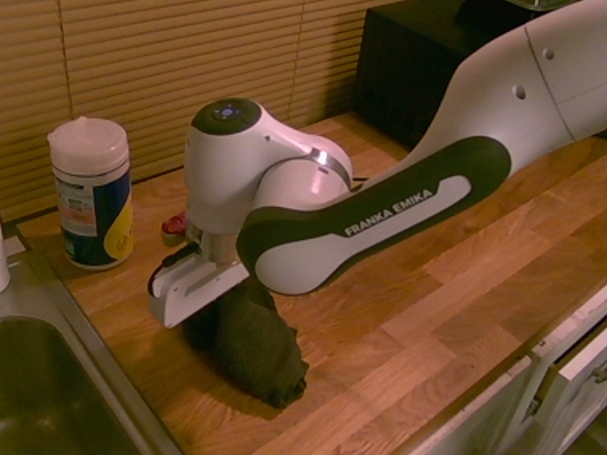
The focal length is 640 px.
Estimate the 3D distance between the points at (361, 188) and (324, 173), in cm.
8.0
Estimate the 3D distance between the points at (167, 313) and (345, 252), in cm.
25.3
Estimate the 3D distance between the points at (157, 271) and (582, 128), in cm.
43.9
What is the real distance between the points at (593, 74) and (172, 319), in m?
0.50
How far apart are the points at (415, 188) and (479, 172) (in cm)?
5.2
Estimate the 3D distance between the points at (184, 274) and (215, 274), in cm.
5.5
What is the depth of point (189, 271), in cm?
71.2
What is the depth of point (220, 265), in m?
0.75
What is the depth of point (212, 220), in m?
0.68
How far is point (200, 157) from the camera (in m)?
0.64
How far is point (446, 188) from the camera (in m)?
0.53
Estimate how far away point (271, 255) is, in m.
0.58
